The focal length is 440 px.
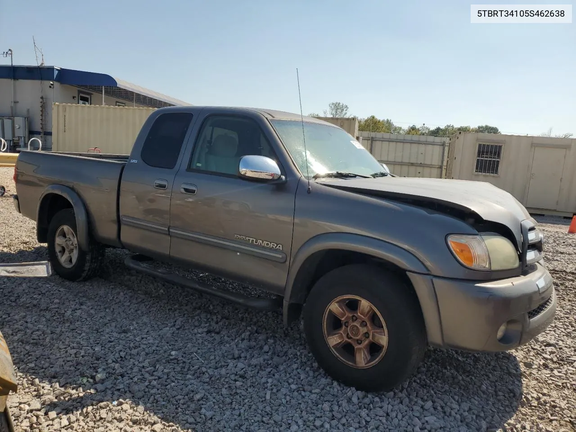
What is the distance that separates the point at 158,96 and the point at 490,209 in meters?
26.1

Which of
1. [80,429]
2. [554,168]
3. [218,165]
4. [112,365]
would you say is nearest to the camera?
[80,429]

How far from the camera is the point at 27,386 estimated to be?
9.27 feet

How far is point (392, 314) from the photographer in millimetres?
2719

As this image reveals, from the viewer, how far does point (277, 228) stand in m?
3.25

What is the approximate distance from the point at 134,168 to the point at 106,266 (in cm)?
189

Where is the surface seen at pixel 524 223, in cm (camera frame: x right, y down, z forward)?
(159, 5, 293)

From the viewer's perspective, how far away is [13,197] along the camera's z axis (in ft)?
18.3

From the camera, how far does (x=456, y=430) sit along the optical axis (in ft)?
8.73

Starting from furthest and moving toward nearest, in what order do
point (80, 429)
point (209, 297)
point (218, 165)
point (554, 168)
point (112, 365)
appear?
point (554, 168) → point (209, 297) → point (218, 165) → point (112, 365) → point (80, 429)

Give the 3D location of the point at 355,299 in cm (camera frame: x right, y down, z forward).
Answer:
(45, 55, 289)

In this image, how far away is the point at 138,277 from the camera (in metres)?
5.20

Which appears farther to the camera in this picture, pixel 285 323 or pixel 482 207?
pixel 285 323

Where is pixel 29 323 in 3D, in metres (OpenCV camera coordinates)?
(-2.22, 0.92, 3.75)

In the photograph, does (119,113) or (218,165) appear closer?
(218,165)

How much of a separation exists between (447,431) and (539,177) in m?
15.0

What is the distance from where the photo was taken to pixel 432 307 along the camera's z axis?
8.58 ft

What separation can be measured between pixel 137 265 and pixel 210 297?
86 cm

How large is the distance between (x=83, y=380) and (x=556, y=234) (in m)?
10.7

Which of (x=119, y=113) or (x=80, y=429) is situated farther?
(x=119, y=113)

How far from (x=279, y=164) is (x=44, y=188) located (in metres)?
3.20

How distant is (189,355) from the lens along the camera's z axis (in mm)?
3385

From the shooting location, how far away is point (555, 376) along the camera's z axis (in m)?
3.39
